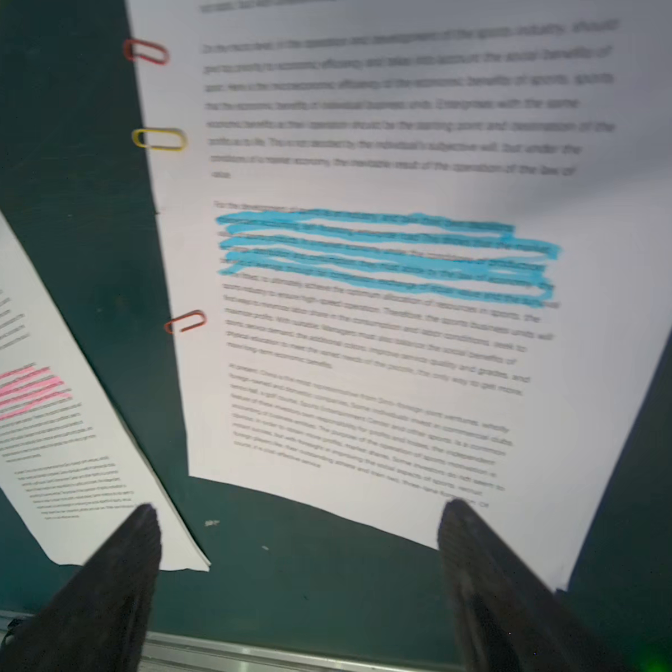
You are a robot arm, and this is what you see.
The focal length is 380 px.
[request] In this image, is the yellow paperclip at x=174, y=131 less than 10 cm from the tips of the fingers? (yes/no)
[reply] no
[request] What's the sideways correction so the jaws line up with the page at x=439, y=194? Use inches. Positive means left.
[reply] -2
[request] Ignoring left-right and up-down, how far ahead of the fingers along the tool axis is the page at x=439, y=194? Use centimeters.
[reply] 9
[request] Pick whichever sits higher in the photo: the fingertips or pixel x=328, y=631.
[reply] the fingertips
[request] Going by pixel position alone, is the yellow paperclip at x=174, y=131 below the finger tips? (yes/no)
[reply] no
